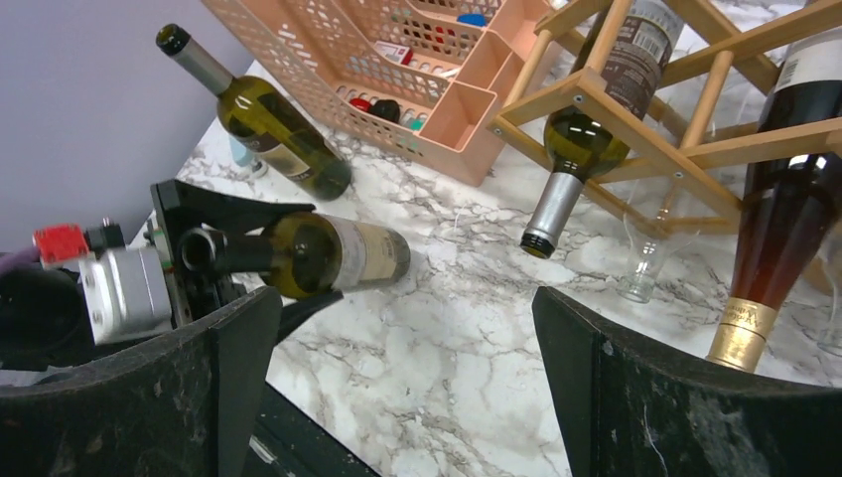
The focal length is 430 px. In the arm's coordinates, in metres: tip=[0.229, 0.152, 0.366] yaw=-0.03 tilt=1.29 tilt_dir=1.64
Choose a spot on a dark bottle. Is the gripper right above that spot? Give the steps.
Dark bottle: at (793, 184)
Where the gripper would land: (530, 380)
Error right in the picture: about 0.210 m
Error up in the picture: about 0.109 m
Picture right, in the arm's axes = (cos(yaw), sin(yaw)) = (cos(-0.03), sin(-0.03)) = (1.000, -0.030)
Picture up, in the arm's axes = (-sin(yaw), cos(yaw)) = (0.030, 1.000)
Move = error right * picture right + error up * picture up = 0.210 * (1.000, -0.030) + 0.109 * (0.030, 1.000) = (0.213, 0.103) m
Goal = tip + move = (0.229, 0.152) + (0.213, 0.103) = (0.442, 0.255) m
Length of the move = sqrt(0.213^2 + 0.103^2) = 0.237 m
Lined up (within 0.02 m)? 0.237 >= 0.02, so no
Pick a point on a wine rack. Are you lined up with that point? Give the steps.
Wine rack: at (744, 146)
Where the gripper would land: (530, 380)
Error right in the picture: about 0.175 m
Error up in the picture: about 0.125 m
Picture right, in the arm's axes = (cos(yaw), sin(yaw)) = (cos(-0.03), sin(-0.03)) = (1.000, -0.030)
Picture up, in the arm's axes = (-sin(yaw), cos(yaw)) = (0.030, 1.000)
Move = error right * picture right + error up * picture up = 0.175 * (1.000, -0.030) + 0.125 * (0.030, 1.000) = (0.179, 0.120) m
Goal = tip + move = (0.229, 0.152) + (0.179, 0.120) = (0.408, 0.272) m
Length of the move = sqrt(0.179^2 + 0.120^2) = 0.216 m
Lined up (within 0.02 m)? 0.216 >= 0.02, so no
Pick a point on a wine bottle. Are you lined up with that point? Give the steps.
Wine bottle: at (261, 118)
Where the gripper would land: (530, 380)
Error right in the picture: about -0.243 m
Error up in the picture: about 0.269 m
Picture right, in the arm's axes = (cos(yaw), sin(yaw)) = (cos(-0.03), sin(-0.03)) = (1.000, -0.030)
Picture up, in the arm's axes = (-sin(yaw), cos(yaw)) = (0.030, 1.000)
Move = error right * picture right + error up * picture up = -0.243 * (1.000, -0.030) + 0.269 * (0.030, 1.000) = (-0.235, 0.276) m
Goal = tip + move = (0.229, 0.152) + (-0.235, 0.276) = (-0.006, 0.428) m
Length of the move = sqrt((-0.235)^2 + 0.276^2) = 0.362 m
Lined up (within 0.02 m)? 0.362 >= 0.02, so no
